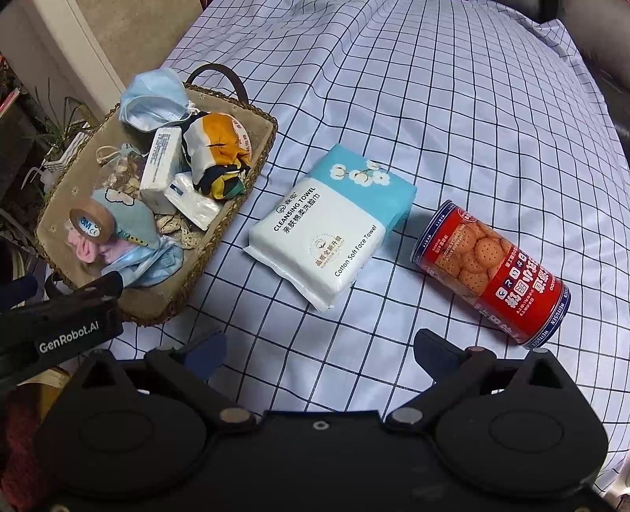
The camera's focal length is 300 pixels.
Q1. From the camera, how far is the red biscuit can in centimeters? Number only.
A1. 21.1

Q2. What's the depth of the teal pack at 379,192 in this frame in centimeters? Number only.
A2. 27.0

